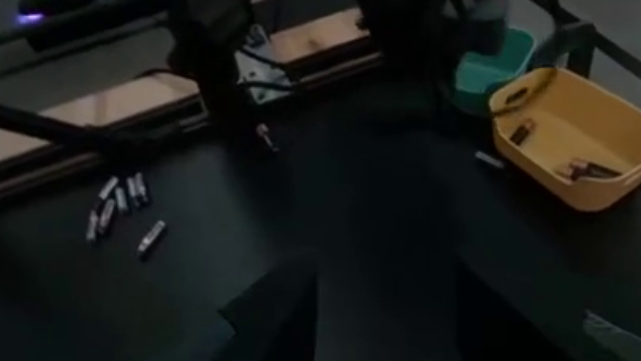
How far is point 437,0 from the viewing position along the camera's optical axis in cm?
40.4

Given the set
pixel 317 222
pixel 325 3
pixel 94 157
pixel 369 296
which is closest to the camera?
pixel 369 296

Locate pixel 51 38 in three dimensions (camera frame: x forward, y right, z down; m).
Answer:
(0.839, -0.438, -0.231)

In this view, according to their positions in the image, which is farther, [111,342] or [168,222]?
[168,222]

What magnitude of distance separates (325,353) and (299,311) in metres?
0.377

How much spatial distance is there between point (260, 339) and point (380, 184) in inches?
19.35

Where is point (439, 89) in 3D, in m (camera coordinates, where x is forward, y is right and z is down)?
(0.448, 0.105, -0.080)

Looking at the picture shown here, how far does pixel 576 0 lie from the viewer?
2233 millimetres

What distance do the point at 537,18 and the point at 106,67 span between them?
197.3 centimetres

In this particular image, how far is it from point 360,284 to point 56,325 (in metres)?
0.296

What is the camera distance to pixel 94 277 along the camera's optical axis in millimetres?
531

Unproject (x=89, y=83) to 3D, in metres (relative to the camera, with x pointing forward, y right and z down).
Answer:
(2.356, -1.055, -0.445)

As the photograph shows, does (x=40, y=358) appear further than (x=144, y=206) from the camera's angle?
No

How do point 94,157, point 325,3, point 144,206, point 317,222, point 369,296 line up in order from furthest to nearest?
point 325,3
point 94,157
point 144,206
point 317,222
point 369,296

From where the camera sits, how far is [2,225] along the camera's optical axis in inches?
23.87

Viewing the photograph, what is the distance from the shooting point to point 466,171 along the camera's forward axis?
544mm

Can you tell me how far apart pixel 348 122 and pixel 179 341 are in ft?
1.034

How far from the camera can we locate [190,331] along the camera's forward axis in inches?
18.49

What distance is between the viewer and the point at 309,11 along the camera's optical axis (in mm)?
2467

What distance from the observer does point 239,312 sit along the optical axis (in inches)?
2.94

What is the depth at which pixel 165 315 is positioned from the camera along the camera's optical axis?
19.13 inches

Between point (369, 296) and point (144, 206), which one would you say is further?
point (144, 206)
